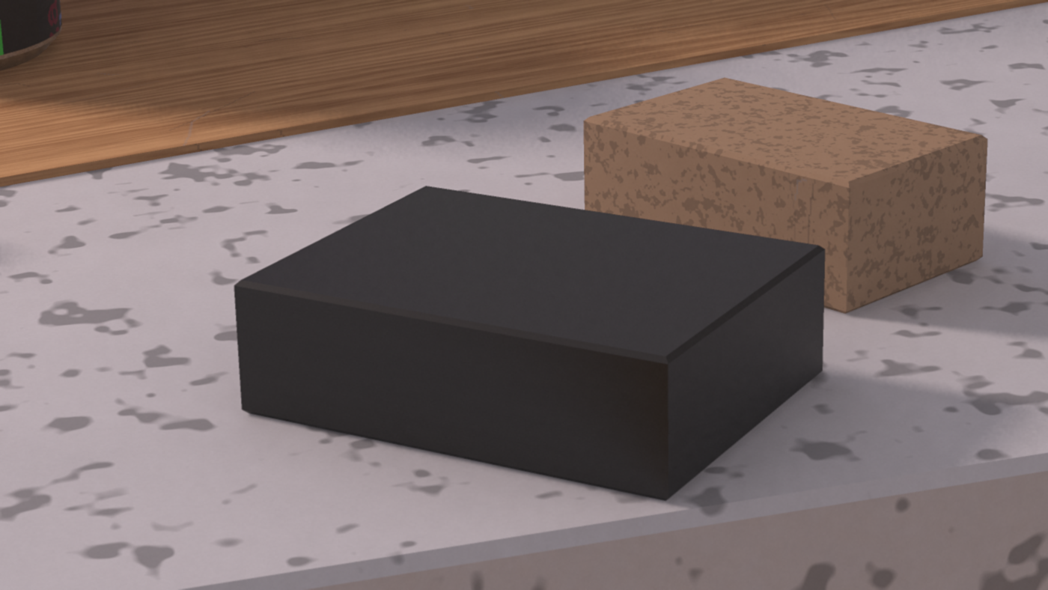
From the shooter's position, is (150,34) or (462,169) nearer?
(462,169)

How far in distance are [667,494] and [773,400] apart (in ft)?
0.122

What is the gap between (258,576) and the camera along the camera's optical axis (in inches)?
13.34

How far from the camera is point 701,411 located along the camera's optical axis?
0.364 metres

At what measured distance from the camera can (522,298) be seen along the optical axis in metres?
0.376

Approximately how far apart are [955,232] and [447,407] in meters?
0.120

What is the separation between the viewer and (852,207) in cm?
42.4

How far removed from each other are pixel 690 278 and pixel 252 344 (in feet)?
0.227

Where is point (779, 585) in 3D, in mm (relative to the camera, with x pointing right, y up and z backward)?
(37, -43, -363)

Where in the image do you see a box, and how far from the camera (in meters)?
(534, 336), 0.361 meters

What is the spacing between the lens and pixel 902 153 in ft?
1.437

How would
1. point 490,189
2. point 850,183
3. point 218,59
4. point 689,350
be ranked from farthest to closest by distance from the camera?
point 218,59 > point 490,189 > point 850,183 > point 689,350

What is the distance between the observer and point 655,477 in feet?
1.174

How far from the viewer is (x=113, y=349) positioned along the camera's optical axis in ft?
1.386

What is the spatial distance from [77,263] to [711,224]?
0.392 feet

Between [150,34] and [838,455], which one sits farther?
[150,34]

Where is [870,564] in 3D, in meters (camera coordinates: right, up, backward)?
(0.051, -0.040, -0.367)

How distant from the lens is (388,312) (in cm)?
37.3
